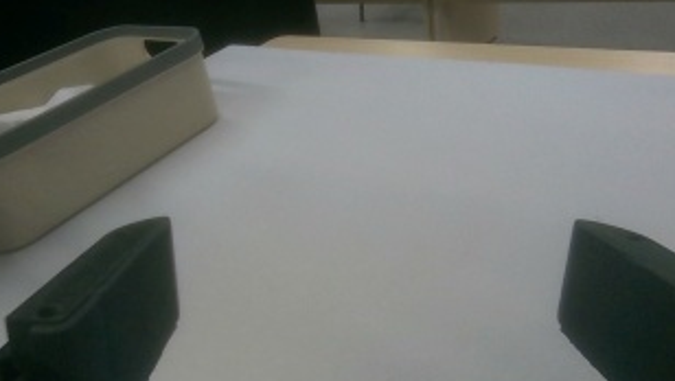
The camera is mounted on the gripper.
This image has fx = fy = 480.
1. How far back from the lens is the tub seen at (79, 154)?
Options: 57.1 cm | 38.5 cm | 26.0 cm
38.5 cm
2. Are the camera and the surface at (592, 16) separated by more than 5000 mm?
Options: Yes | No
No
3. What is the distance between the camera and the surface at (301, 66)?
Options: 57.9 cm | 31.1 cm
57.9 cm
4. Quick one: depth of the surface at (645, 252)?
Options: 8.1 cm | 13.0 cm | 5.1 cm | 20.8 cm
8.1 cm
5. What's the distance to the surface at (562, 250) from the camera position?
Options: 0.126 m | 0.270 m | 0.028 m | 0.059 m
0.270 m
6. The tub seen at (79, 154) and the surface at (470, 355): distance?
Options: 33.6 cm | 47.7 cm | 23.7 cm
33.6 cm
